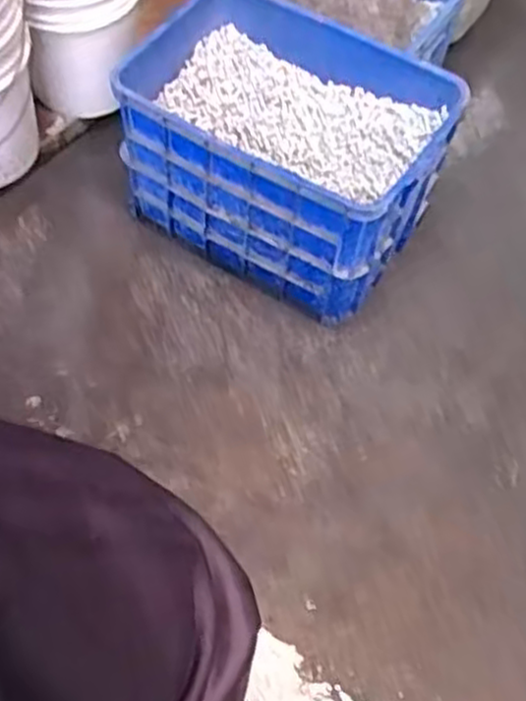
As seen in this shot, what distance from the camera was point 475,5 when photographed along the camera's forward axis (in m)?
2.08

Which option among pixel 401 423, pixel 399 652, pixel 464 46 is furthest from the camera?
pixel 464 46

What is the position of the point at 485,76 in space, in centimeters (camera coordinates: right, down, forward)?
(60.3, -74.6, 213.6)

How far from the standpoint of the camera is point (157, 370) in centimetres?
160.8

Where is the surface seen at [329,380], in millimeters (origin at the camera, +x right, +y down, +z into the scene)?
(139, 64, 1615)

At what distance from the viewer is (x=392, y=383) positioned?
5.248 feet

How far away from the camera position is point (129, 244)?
1798 mm

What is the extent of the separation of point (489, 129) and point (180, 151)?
102.6cm

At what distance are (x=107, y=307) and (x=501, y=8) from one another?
1355 millimetres

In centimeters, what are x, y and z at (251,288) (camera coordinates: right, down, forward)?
(-2.8, -13.9, 172.6)

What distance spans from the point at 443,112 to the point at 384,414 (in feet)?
2.07

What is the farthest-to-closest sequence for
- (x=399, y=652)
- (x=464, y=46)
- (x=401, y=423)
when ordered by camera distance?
(x=464, y=46)
(x=401, y=423)
(x=399, y=652)

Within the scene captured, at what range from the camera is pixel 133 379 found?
1.60 meters

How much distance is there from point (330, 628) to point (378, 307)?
27.38 inches

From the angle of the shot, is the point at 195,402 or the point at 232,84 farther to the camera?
the point at 232,84

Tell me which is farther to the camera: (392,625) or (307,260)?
(307,260)

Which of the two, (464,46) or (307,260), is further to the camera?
(464,46)

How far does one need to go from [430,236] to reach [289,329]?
0.41 meters

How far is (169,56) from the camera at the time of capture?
5.454 feet

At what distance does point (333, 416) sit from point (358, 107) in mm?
673

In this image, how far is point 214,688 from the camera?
1.015 ft

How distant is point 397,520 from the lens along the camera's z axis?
1415mm

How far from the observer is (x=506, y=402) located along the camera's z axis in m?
1.58
